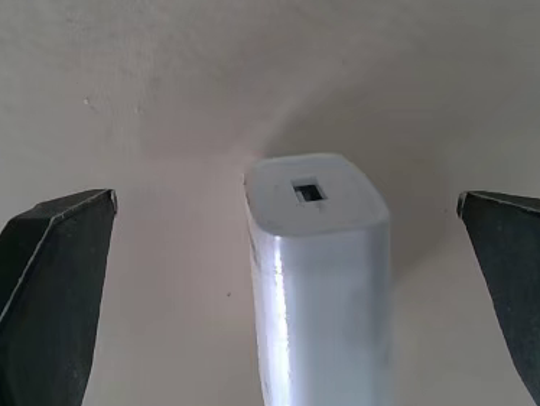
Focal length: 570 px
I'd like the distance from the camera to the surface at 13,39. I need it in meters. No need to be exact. 0.11 m.
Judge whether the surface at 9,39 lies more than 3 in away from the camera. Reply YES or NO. YES.
